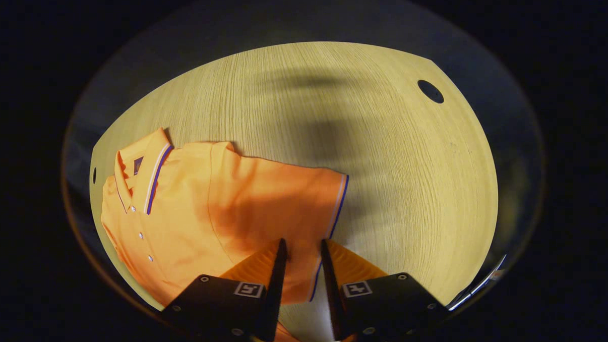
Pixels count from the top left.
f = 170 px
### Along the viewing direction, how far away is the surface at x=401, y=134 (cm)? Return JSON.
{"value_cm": 15.0}

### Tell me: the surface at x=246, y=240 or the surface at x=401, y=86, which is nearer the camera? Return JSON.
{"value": "surface at x=246, y=240"}

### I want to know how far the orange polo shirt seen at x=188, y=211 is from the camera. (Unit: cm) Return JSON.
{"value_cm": 12.1}

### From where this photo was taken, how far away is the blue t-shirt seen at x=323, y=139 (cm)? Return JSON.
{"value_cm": null}

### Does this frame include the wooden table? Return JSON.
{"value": true}

